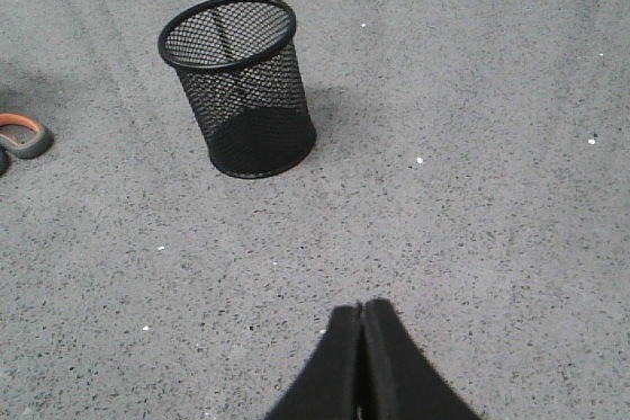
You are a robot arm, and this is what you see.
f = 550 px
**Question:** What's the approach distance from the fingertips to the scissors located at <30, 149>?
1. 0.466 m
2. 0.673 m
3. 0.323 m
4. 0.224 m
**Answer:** 3

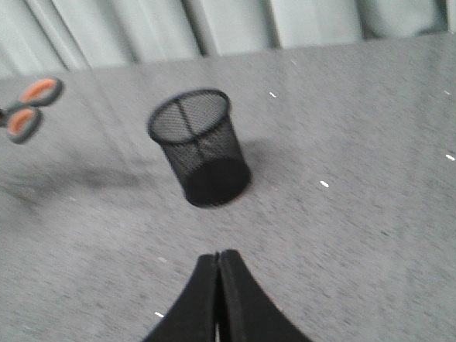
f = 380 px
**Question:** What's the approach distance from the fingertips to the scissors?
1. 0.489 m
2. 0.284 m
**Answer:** 2

